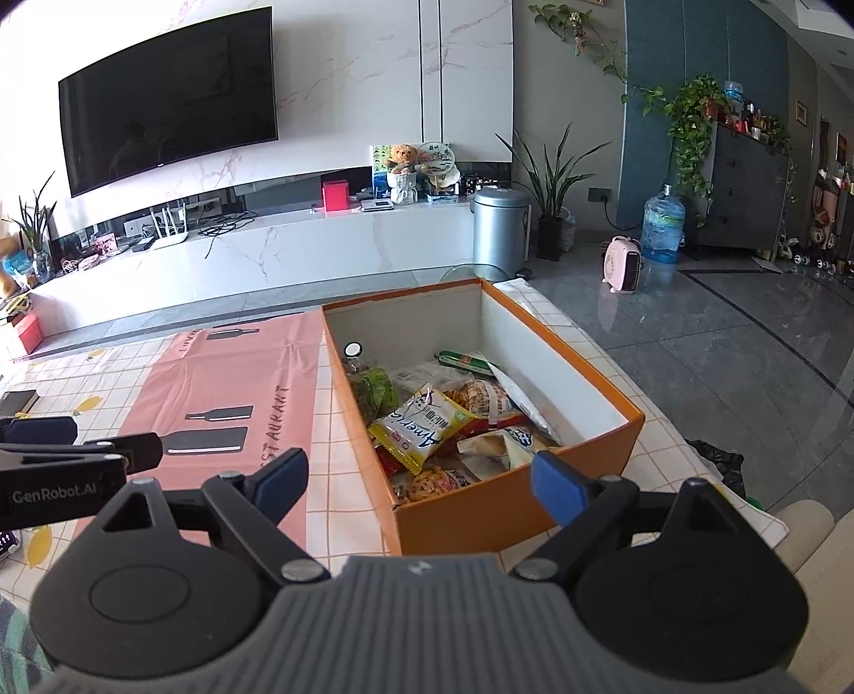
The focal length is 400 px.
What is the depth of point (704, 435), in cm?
92.8
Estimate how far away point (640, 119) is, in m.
1.833
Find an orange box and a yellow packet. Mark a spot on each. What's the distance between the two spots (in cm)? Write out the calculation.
Orange box: pixel (401, 329), depth: about 50.4 cm
Yellow packet: pixel (428, 418), depth: about 38.8 cm
Gap in the image plane: about 10.0 cm
Depth gap = 50.4 - 38.8 = 11.6 cm
Distance = sqrt(gap in the image plane^2 + depth gap^2) = sqrt(10.0^2 + 11.6^2) = 15.3 cm
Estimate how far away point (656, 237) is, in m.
2.011
